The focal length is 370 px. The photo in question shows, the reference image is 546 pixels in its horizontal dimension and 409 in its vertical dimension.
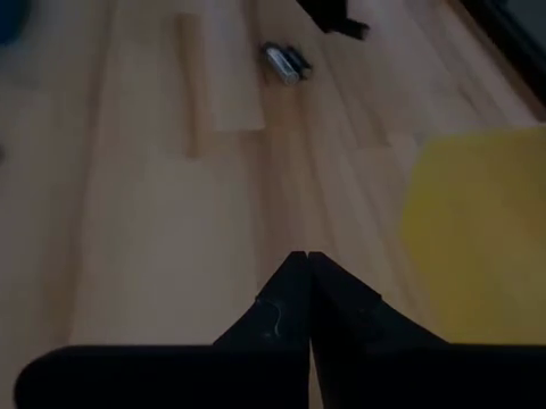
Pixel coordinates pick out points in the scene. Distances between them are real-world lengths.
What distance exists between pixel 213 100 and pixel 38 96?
5.91 inches

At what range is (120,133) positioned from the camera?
29.0 cm

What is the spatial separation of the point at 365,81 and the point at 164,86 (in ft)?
0.59

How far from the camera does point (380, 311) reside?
6.8cm

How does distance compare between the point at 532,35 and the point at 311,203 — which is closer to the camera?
the point at 311,203

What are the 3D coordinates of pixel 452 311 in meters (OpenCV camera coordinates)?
(0.107, 0.064, 0.218)

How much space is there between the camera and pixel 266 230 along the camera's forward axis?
0.25 m

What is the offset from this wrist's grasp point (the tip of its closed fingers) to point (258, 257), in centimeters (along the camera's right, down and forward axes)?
(-1.9, 1.4, 12.5)

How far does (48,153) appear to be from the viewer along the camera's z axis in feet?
0.90

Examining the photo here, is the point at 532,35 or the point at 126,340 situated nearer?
the point at 126,340

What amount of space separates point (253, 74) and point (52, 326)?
25.3 centimetres

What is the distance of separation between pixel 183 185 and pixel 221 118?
2.86 inches

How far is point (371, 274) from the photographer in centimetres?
23.1

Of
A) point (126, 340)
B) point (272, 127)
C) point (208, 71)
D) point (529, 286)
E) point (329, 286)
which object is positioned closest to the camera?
point (329, 286)

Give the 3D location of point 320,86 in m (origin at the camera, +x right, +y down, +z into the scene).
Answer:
(0.042, -0.105, 0.330)

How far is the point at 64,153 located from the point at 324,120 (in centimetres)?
20.6

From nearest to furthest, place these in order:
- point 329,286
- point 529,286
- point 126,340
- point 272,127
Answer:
point 329,286 < point 126,340 < point 529,286 < point 272,127

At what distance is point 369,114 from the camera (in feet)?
1.03

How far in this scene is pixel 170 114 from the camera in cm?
30.4

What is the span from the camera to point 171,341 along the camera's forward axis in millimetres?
203

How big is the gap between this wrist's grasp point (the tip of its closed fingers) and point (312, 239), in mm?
135

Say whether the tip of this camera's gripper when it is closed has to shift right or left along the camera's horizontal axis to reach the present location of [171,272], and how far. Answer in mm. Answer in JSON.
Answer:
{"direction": "left", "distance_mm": 73}

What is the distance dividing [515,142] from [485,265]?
82mm

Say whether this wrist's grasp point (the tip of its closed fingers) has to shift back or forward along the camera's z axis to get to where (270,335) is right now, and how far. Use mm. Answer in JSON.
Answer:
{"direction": "back", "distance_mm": 49}

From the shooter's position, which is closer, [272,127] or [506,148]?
[506,148]

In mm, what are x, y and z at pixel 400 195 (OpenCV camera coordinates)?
(92, -6, 266)

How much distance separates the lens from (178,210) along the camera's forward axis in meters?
0.25
